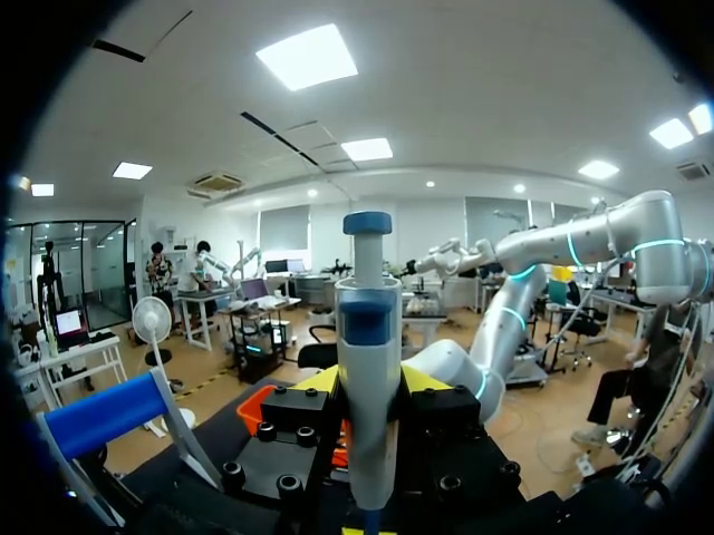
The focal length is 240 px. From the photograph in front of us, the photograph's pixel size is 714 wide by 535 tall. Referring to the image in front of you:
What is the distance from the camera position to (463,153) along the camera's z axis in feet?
9.252

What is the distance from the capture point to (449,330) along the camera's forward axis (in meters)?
3.576

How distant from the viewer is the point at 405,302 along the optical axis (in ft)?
6.495

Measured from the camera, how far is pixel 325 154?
2.957 metres

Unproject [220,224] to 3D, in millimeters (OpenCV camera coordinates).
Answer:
(-3593, -1322, 4829)

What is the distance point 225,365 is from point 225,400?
0.784m

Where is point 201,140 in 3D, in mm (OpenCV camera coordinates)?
(-1928, -1595, 1869)

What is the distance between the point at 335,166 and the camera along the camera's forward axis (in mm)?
3466

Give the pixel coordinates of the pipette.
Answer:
[369, 334]

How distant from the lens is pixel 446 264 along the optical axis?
5.479 ft

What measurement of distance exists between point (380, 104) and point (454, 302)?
4275 mm

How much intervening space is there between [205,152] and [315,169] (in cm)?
181.5

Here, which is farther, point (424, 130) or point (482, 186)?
point (482, 186)

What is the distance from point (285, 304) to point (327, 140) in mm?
2013

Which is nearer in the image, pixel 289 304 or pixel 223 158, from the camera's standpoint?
pixel 289 304

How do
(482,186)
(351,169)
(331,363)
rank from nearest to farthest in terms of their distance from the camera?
(331,363) < (351,169) < (482,186)

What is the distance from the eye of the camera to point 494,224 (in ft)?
15.443

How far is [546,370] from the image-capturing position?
1.828 metres
